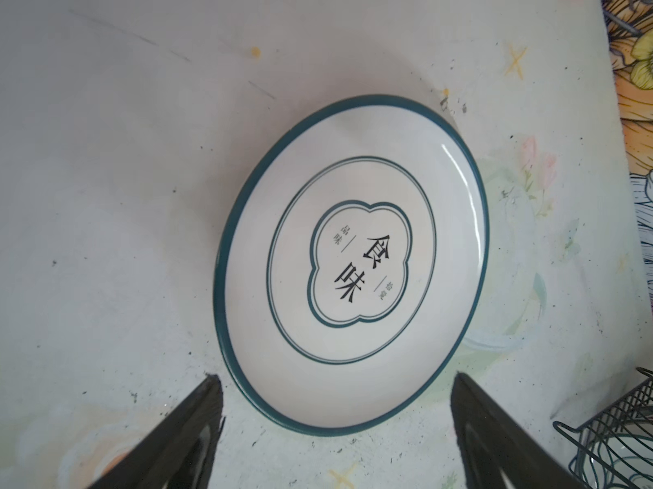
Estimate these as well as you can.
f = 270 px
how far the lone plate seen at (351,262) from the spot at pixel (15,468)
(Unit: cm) 17
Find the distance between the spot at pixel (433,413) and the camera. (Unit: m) 0.24
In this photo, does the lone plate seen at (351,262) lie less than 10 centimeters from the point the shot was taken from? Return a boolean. false
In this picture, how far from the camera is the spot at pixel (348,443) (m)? 0.21
